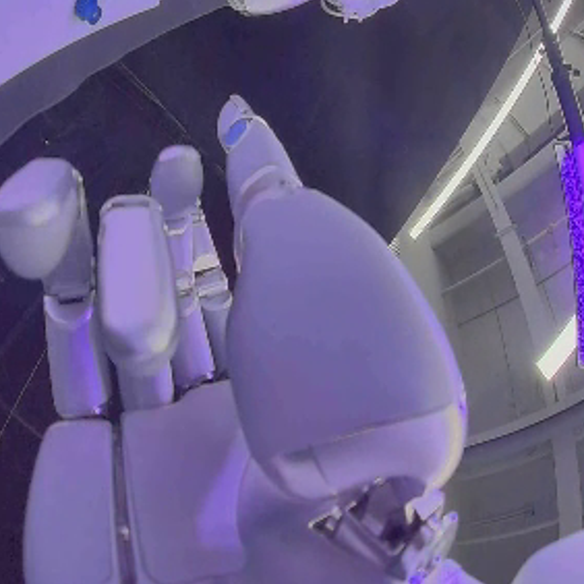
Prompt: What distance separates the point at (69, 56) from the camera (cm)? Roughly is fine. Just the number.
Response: 18

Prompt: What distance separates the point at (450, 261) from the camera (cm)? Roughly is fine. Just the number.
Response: 265

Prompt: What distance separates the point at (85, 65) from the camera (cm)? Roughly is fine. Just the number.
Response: 22

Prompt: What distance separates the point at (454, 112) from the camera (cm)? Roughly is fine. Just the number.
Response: 90

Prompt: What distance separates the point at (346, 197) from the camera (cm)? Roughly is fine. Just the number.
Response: 102

